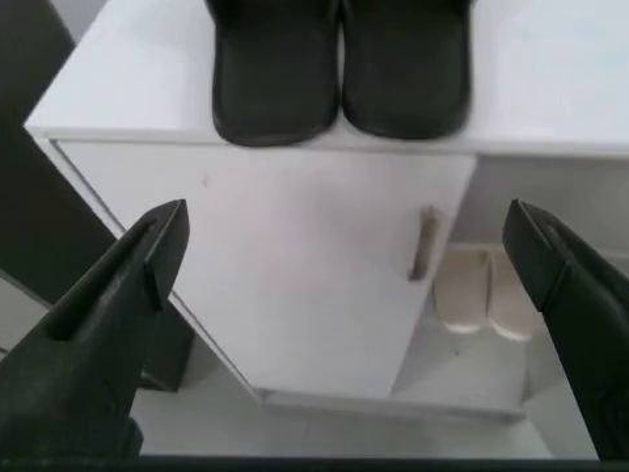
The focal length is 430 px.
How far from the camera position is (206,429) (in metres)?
0.95

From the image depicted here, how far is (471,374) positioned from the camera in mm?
824

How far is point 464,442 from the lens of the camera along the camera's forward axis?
872 mm

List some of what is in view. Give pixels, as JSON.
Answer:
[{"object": "door", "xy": [283, 274]}, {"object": "slim handle", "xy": [425, 245]}]

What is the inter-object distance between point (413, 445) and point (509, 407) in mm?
218

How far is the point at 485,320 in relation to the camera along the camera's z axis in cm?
62.0

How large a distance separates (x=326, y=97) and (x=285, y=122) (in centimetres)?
4.2

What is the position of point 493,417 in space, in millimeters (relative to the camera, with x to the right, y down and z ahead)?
(343, 348, 813)

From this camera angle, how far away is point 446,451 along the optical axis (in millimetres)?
861

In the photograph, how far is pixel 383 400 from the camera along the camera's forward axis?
82.6cm

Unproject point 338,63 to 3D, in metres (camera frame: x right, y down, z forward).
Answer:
(0.021, -0.146, 0.361)

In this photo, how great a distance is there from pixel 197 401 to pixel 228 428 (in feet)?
0.32

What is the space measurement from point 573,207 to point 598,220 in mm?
30

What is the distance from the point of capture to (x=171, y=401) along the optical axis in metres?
0.98

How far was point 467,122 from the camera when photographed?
13.36 inches
